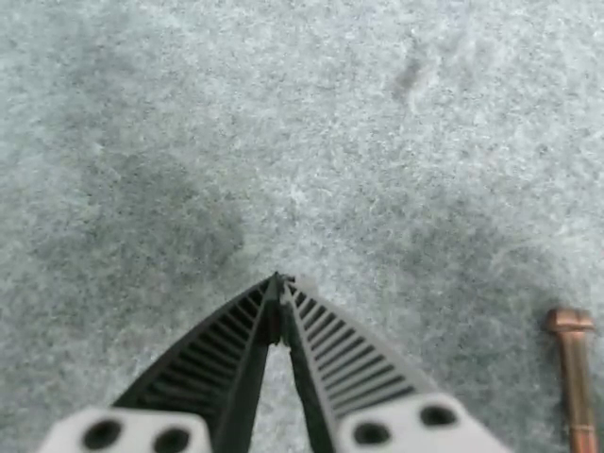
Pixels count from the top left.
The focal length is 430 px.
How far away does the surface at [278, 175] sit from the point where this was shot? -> 19.2 cm
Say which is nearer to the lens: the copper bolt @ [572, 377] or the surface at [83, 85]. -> the copper bolt @ [572, 377]
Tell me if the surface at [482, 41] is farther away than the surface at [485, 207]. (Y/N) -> Y
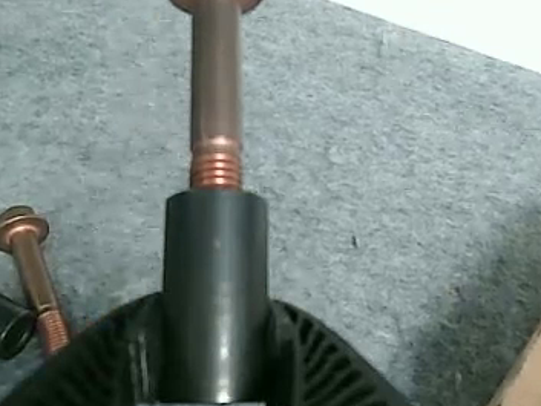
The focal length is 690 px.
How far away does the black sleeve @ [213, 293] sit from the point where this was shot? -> 11.8 cm
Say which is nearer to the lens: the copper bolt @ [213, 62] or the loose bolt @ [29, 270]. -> the copper bolt
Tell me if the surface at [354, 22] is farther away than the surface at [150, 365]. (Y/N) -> Y
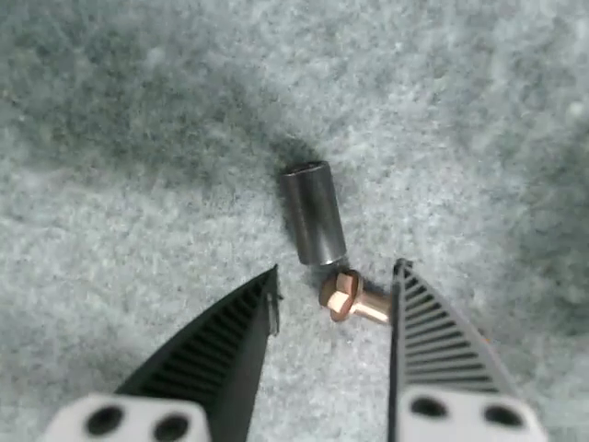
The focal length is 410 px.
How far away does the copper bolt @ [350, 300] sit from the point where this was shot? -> 14.8 cm
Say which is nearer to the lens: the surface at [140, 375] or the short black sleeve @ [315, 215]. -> the surface at [140, 375]
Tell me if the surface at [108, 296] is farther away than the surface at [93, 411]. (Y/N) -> Y
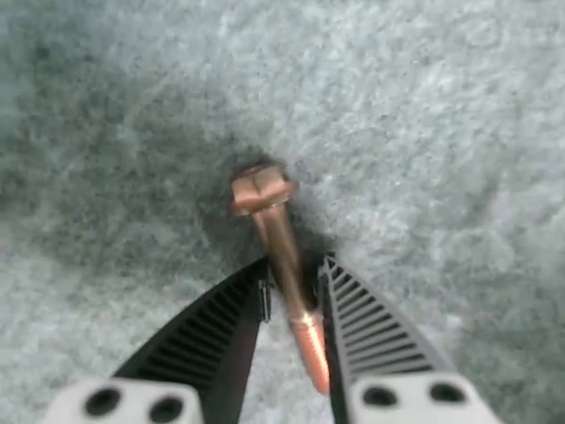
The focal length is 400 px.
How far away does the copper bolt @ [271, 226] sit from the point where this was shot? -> 10.6 cm
